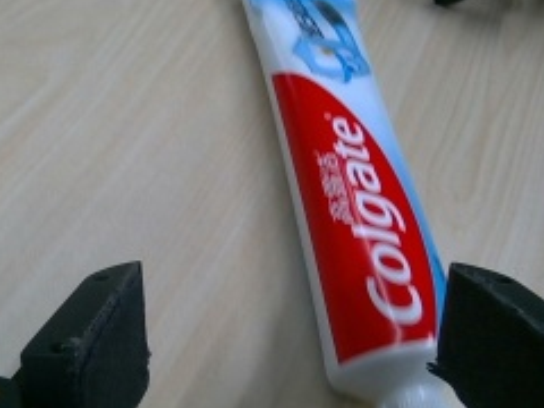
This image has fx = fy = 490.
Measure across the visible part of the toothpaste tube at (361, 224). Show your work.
Actual size ≈ 3.7 cm
Edges: (303, 238), (420, 211)
Size in pixels = √((420 - 303)² + (238 - 211)²) = 120 px
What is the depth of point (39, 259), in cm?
15.0
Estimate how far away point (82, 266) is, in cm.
15.1
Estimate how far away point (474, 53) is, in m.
0.237
